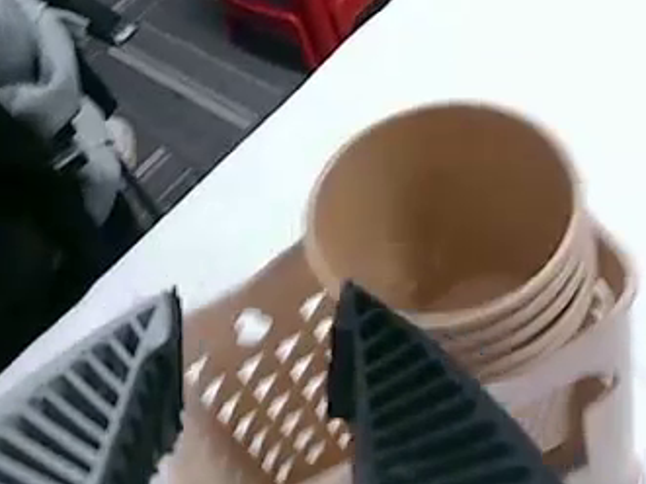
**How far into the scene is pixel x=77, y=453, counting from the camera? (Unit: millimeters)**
95mm.

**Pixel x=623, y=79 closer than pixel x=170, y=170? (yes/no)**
Yes.

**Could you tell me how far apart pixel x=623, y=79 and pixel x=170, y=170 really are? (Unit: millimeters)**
1200mm.

